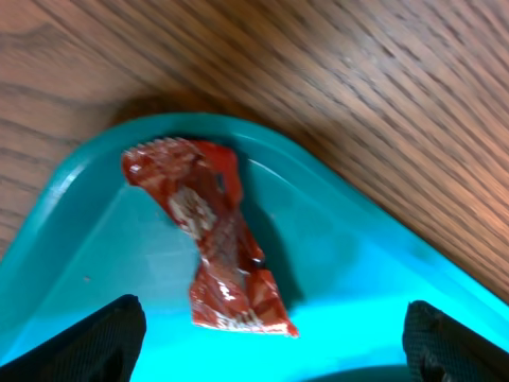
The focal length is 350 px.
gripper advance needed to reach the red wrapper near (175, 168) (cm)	0.6
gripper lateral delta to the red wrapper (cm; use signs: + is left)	2.3
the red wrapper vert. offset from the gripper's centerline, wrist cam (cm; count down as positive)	-4.1
